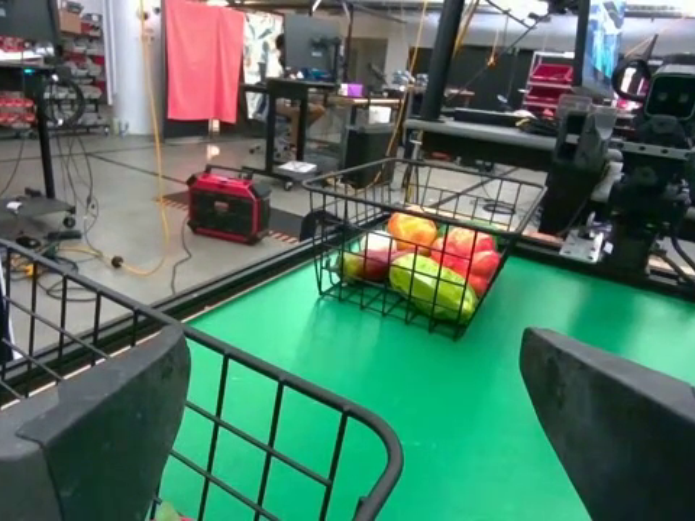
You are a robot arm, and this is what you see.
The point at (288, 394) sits 36.1 centimetres from the camera.
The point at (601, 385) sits 8.3 centimetres from the camera.
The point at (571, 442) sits 9.1 centimetres from the camera.
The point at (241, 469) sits 28.6 centimetres from the camera.
